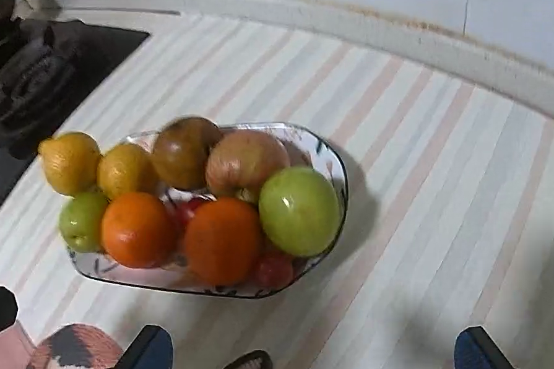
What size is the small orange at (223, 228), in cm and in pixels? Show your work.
Physical size ≈ 6.2 cm
Opposite edges: (223, 197), (223, 285)
Size in the image = 285 − 197 = 88 px
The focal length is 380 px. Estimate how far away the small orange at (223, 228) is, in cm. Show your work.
Depth = focal length × physical size ÷ size in the image = 380 × 6.2 ÷ 88 = 26.8 cm
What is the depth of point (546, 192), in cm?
29.1
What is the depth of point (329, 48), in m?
0.412
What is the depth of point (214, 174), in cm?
27.8
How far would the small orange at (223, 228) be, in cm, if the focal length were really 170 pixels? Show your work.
Depth = focal length × physical size ÷ size in the image = 170 × 6.2 ÷ 88 = 12.0 cm
